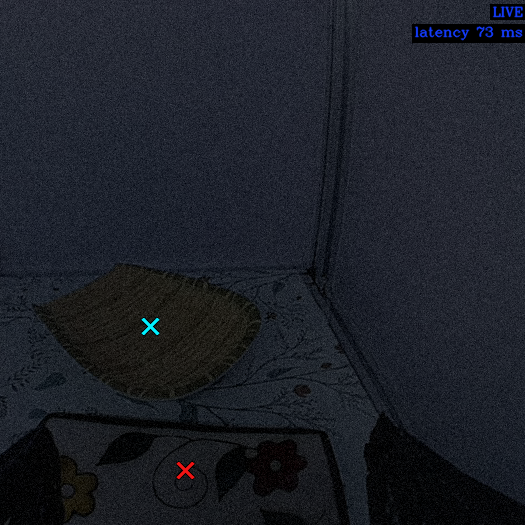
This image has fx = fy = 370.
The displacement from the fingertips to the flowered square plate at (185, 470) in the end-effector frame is 1.6 cm to the left, 13.1 cm down and 7.7 cm forward.
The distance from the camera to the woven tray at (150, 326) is 36.9 cm.
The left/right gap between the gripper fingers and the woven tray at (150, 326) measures 5.9 cm to the left.
